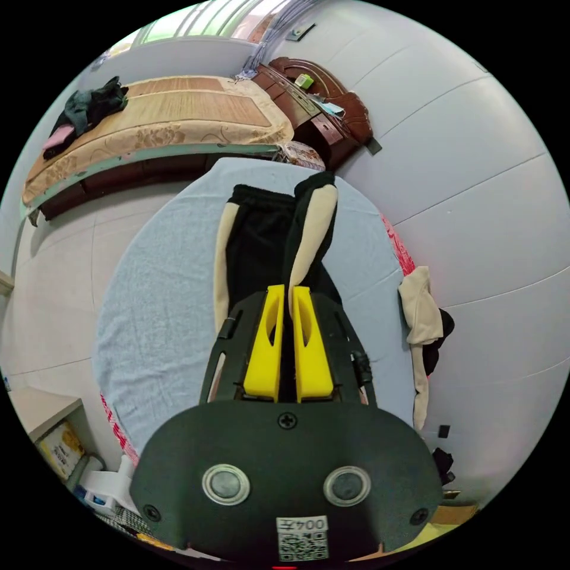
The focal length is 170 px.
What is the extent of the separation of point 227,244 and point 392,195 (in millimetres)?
894

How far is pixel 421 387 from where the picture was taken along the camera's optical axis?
0.556 meters

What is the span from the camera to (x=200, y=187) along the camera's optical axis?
0.895ft

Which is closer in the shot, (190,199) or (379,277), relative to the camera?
(190,199)

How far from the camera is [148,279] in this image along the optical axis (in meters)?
0.207

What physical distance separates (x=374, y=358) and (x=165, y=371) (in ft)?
1.620

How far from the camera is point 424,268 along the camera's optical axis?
1.574 ft

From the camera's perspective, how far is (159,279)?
0.215 m

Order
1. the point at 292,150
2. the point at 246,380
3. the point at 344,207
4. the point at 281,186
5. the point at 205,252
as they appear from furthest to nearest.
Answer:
the point at 292,150
the point at 344,207
the point at 281,186
the point at 205,252
the point at 246,380

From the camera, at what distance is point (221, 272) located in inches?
10.01

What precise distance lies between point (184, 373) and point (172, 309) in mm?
98

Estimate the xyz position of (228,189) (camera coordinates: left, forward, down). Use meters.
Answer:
(0.125, 0.299, -0.208)

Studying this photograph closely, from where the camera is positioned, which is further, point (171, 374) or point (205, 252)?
point (205, 252)

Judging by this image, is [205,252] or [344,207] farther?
[344,207]

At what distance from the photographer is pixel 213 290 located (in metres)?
0.253

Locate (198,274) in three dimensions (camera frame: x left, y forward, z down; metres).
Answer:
(0.146, 0.247, -0.025)

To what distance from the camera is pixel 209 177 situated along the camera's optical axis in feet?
0.943

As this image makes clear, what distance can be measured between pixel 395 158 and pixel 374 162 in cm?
13.8

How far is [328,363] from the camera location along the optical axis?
0.234ft

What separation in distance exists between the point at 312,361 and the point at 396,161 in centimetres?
103.6

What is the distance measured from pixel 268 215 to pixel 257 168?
0.165 m

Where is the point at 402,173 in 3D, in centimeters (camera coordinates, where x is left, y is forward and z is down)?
(-57.7, 61.0, -58.7)

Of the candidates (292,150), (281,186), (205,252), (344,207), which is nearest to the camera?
(205,252)
